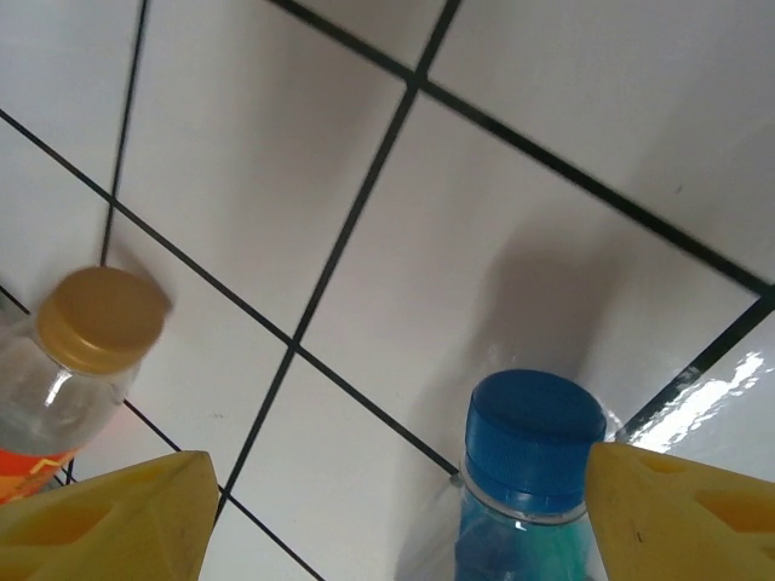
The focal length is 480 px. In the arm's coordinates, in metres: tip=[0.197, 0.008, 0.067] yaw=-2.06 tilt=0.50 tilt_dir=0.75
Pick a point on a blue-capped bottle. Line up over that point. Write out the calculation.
Blue-capped bottle: pixel (506, 521)
Spot straight below the gripper: (487, 356)
Offset right in the picture ≈ 0.017 m
Offset up in the picture ≈ -0.023 m
Picture right, in the arm's axes = (cos(yaw), sin(yaw)) = (cos(-2.06), sin(-2.06)) = (-0.470, -0.883)
Picture up, in the arm's axes = (-sin(yaw), cos(yaw)) = (0.883, -0.470)
Move = offset right * picture right + offset up * picture up = 0.017 * (-0.470, -0.883) + (-0.023) * (0.883, -0.470) = (-0.028, -0.004) m
New position = tip + move = (0.197, 0.008) + (-0.028, -0.004) = (0.169, 0.004) m
Distance to move = sqrt((-0.028)^2 + (-0.004)^2) = 0.028 m
Lined up before moving (within 0.02 m)? 0.028 >= 0.02, so no
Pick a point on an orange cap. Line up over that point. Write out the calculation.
Orange cap: pixel (101, 320)
Spot straight below the gripper: (487, 356)
Offset right in the picture ≈ -0.132 m
Offset up in the picture ≈ 0.003 m
Picture right, in the arm's axes = (cos(yaw), sin(yaw)) = (cos(-2.06), sin(-2.06)) = (-0.470, -0.883)
Picture up, in the arm's axes = (-sin(yaw), cos(yaw)) = (0.883, -0.470)
Move = offset right * picture right + offset up * picture up = -0.132 * (-0.470, -0.883) + 0.003 * (0.883, -0.470) = (0.065, 0.115) m
New position = tip + move = (0.197, 0.008) + (0.065, 0.115) = (0.262, 0.123) m
Distance to move = sqrt(0.065^2 + 0.115^2) = 0.132 m
Lined up before moving (within 0.02 m)? 0.132 >= 0.02, so no
